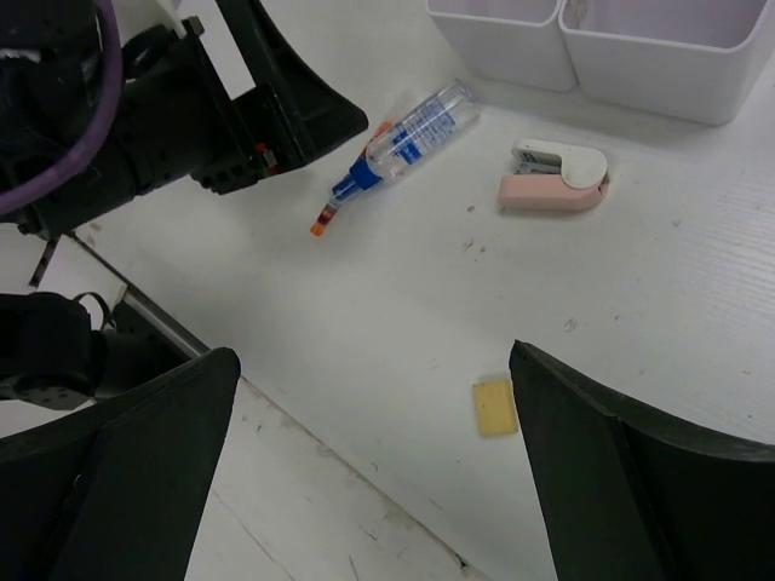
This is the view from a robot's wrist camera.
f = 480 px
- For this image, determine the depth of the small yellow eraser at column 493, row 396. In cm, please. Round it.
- 30 centimeters
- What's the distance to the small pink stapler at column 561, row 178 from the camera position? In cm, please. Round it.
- 29 centimeters
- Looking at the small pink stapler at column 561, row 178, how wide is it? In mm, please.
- 55 millimeters
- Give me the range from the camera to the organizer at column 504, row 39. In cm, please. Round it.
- 29 centimeters
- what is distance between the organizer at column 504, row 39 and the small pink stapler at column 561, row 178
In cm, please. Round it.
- 9 centimeters
